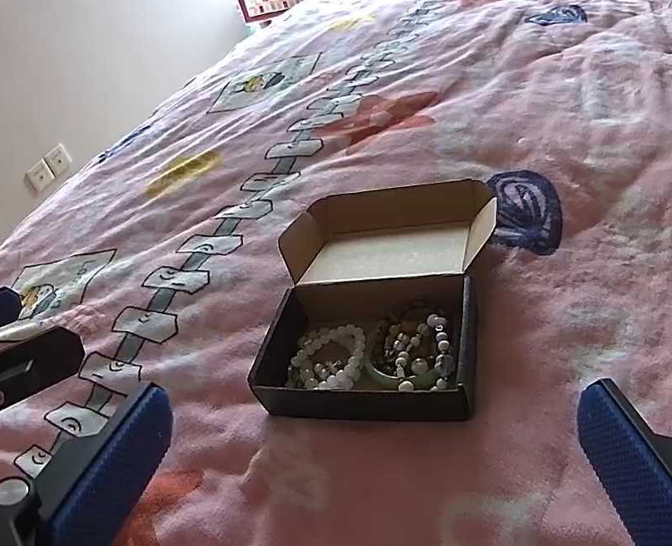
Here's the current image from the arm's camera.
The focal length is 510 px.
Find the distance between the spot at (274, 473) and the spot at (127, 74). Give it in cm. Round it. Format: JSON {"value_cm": 193}
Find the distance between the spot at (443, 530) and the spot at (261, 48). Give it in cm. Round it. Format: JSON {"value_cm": 106}
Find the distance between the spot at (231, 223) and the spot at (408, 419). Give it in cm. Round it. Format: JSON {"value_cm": 34}
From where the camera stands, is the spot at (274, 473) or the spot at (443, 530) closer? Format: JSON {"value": "spot at (443, 530)"}
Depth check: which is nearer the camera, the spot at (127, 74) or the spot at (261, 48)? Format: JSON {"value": "spot at (261, 48)"}
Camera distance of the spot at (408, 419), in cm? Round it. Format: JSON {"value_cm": 32}
